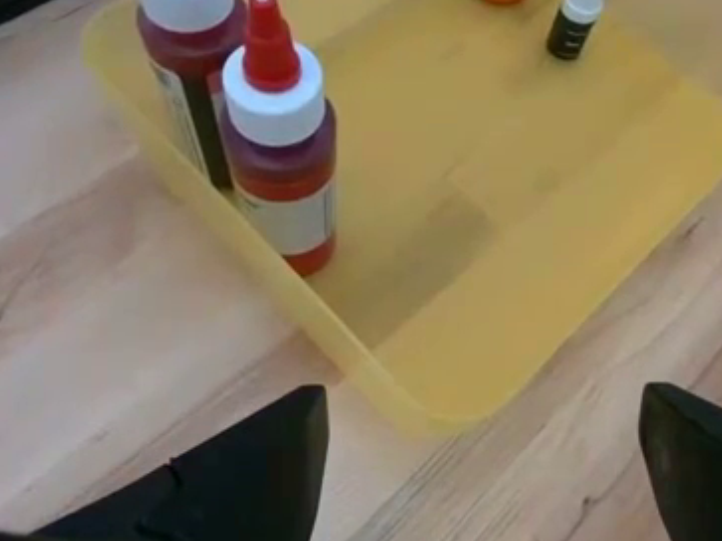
How far would I have to move to get from pixel (583, 289) to pixel (446, 259) in a straight line? Use inches.
2.3
How much is the distance from pixel (418, 211) to pixel (329, 239)? Use inches.
2.0
Pixel (195, 474) is how far from the camera? Use inches.
2.9
How far is pixel (446, 259) from me, looking through this camera? Use inches.
10.5
Depth to pixel (418, 211), please. Use inches.
10.9
Quick sanity check: pixel (329, 239) more than 4 inches out from the camera?
Yes
How far from the camera would you say pixel (189, 0) is? Use inches.
7.6
Which sits further from the lens, pixel (547, 492) or pixel (583, 289)?
pixel (583, 289)
